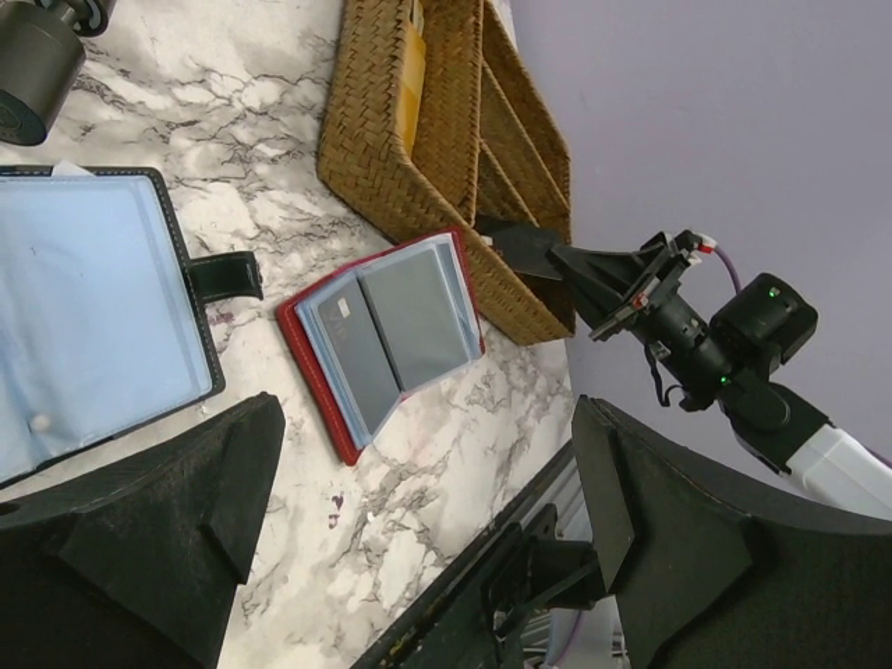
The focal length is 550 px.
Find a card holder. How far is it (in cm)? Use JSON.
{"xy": [106, 344], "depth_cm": 20.4}
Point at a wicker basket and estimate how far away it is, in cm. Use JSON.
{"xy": [425, 194], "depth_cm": 34.4}
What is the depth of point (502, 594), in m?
0.483
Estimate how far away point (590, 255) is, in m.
0.505
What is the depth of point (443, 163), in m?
0.420
